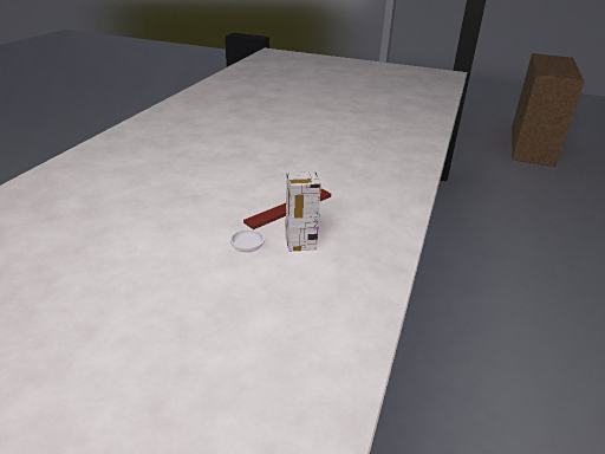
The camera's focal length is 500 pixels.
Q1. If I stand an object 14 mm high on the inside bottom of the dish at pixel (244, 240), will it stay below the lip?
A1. no

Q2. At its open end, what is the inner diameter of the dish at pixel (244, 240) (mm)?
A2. 50

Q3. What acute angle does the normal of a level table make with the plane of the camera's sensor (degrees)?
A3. 32

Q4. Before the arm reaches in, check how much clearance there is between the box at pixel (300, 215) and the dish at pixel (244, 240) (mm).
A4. 37

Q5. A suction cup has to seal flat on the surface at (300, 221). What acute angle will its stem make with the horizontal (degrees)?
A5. 0

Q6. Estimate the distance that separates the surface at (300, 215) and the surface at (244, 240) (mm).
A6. 115

